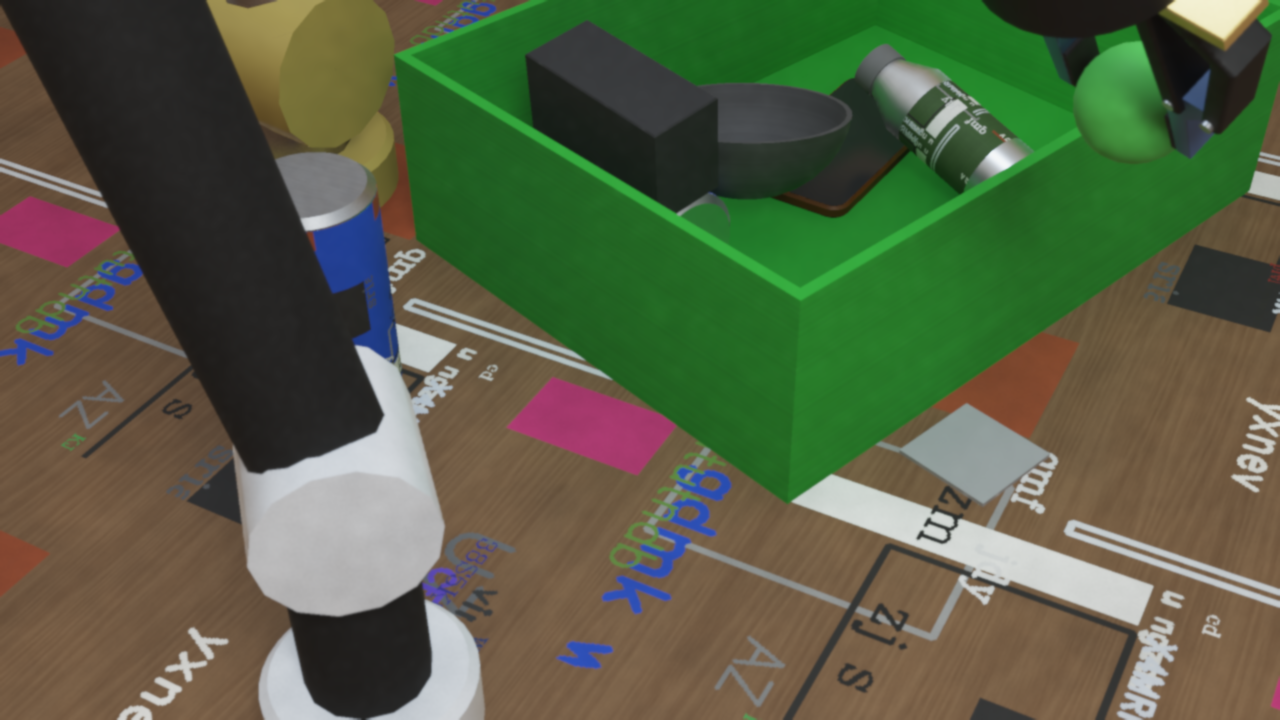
Q: Work out whether the bowl at (x=774, y=122) or the tile at (x=974, y=454) is the more distant one. Answer in a sentence.
A: The bowl sits farther back.
Q: Range to the box at (x=625, y=114)? Answer in a sentence.
A: The box at (x=625, y=114) sits about 78.2 cm away.
Q: How far apart, point to point, are the tile at (x=974, y=454) and the bowl at (x=774, y=122)? Answer in a sentence.
A: It's about 25.7 cm.
Q: What distance separates the bottle at (x=938, y=120) from the camera? Tell me briefly.
A: Roughly 91.1 cm from the viewpoint.
Q: Find the distance between the point at (x=516, y=64) and the camera. Tell me briefly.
A: Somewhere near 90.1 cm.
Q: which of the point at (x=736, y=365) and the point at (x=1035, y=46) does the camera see from farther away
Tell me briefly.
A: The point at (x=1035, y=46), I'd say.
Q: From where this photo was taken, how far away is the point at (x=734, y=236)? Answer in a sentence.
A: I'd say 91.4 cm.
